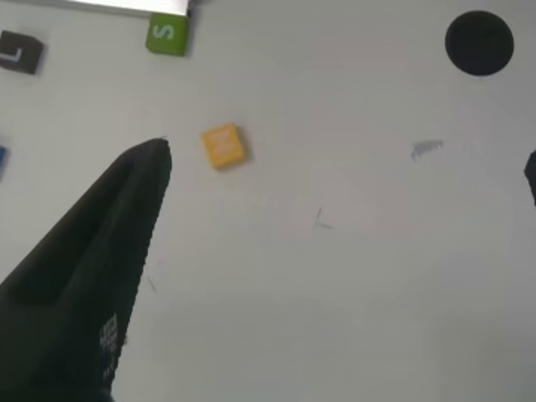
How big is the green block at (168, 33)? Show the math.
Real size ≈ 3.4 cm
Endpoints: (148, 31), (188, 36)
Apparent size = √((188 − 148)² + (36 − 31)²) = 40 px
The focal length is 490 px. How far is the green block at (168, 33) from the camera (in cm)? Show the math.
Distance from the camera = focal length × real size ÷ apparent size = 490 × 3.4 ÷ 40 = 41.6 cm
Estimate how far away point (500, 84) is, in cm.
41.2
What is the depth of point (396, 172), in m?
0.404
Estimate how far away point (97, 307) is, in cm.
9.2
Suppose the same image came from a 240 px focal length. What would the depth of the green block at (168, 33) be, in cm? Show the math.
Distance from the camera = focal length × real size ÷ apparent size = 240 × 3.4 ÷ 40 = 20.4 cm
